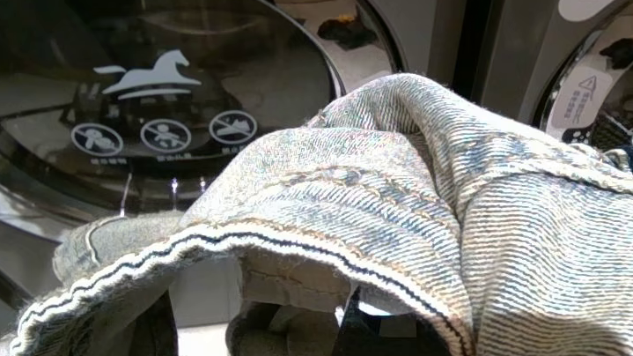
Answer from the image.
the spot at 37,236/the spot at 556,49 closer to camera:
The spot at 556,49.
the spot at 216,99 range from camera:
637 mm.
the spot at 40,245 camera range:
830 mm.
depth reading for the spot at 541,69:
594 mm.
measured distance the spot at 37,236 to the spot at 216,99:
349 mm.
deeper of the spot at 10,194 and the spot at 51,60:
The spot at 10,194.
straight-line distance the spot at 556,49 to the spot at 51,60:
494 mm.
